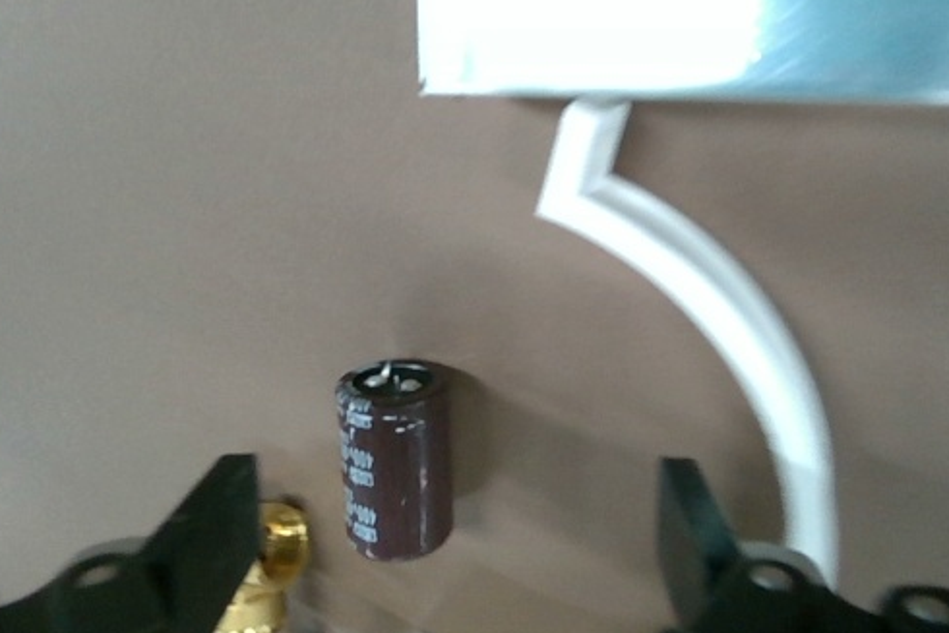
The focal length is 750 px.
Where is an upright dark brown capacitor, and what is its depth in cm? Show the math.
Pixel: (396, 459)
Edge pixels: (393, 361), (396, 560)
Size in pixels = sqrt((396 - 393)**2 + (560 - 361)**2) = 199 px
Actual size ~ 5.0 cm
Depth = focal length * actual size / size in pixels = 750 * 5.0 / 199 = 18.8 cm
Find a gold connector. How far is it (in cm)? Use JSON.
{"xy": [268, 601], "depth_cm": 22.7}
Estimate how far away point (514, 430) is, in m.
0.203
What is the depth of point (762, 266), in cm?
16.9
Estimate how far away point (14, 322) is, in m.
0.273
